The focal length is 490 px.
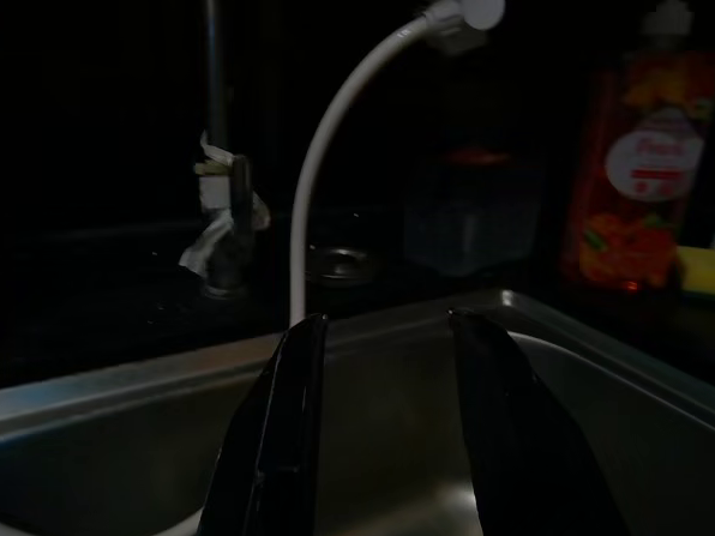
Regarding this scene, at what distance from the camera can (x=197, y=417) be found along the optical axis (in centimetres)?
32.7

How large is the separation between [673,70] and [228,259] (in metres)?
0.358

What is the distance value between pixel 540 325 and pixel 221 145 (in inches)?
11.67

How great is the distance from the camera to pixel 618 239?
404mm

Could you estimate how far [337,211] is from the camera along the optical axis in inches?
18.00

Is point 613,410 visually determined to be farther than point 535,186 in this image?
No

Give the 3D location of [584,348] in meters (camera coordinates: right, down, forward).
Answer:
(0.178, 0.063, 0.383)

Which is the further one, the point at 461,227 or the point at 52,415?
the point at 461,227

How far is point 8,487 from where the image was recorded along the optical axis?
0.278 m

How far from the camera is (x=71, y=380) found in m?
0.298

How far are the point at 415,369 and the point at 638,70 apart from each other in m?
0.288

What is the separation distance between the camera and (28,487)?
0.283m

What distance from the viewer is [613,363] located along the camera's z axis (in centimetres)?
36.6

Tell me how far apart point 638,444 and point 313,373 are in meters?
0.352

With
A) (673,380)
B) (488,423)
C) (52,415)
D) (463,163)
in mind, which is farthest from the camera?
(463,163)

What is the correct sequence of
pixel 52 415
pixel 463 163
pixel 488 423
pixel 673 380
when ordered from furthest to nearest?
pixel 463 163, pixel 673 380, pixel 52 415, pixel 488 423

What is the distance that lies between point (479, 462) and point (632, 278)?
1.295ft

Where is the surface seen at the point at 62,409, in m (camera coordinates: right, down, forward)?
(-0.178, 0.085, 0.290)

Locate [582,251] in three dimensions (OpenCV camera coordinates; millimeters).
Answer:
(193, -15, 418)

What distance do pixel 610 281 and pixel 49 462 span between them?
43.3 cm

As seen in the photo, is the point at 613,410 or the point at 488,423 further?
the point at 613,410

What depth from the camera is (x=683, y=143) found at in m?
0.375

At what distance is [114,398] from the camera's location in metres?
0.303
